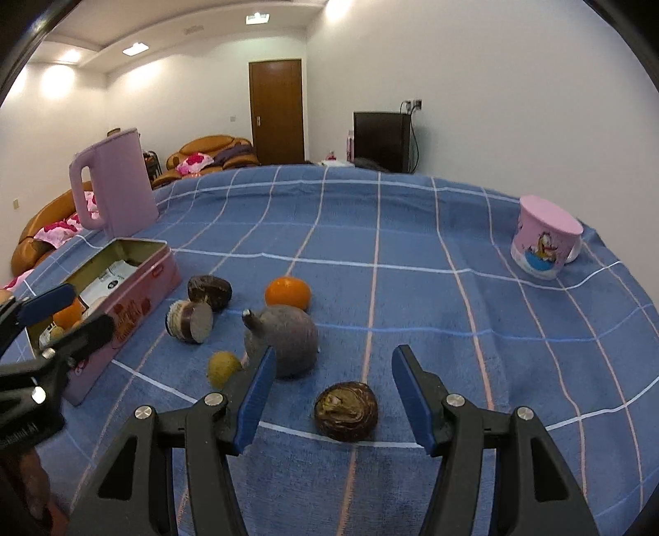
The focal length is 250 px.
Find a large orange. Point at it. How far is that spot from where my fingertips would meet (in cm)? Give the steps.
Where the fingertips would meet: pixel (334, 353), depth ≈ 12.9 cm
Large orange: pixel (284, 291), depth ≈ 19.8 cm
Ahead = object depth - fingertip depth = 19.8 - 12.9 = 6.9 cm
Right of the fingertips ≈ -3.8 cm
Down from the fingertips ≈ -3.1 cm
Straight-line distance = √(ahead² + right² + down²) = √(6.9² + (-3.8)² + (-3.1)²) = 8.5 cm
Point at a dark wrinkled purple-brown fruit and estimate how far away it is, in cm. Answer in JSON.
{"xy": [346, 408], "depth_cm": 12.4}
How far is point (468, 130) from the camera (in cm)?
97.9
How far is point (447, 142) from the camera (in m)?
1.16
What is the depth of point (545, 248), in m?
0.23
